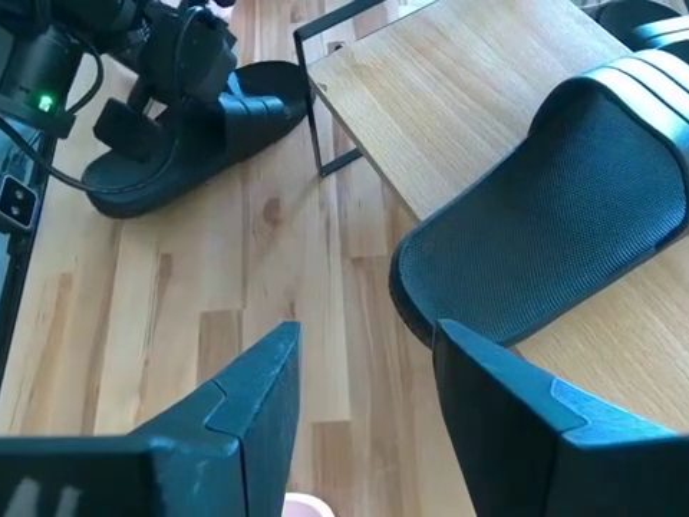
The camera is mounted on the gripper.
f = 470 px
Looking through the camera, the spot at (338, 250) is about 44.5 centimetres away.
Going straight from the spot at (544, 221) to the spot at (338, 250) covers 23.7 centimetres.
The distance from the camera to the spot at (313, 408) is 38.5 centimetres.
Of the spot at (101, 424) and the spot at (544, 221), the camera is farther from the spot at (101, 424).
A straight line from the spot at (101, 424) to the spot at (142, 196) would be 20.7 centimetres long.
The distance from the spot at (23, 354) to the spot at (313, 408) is 27.6 centimetres.
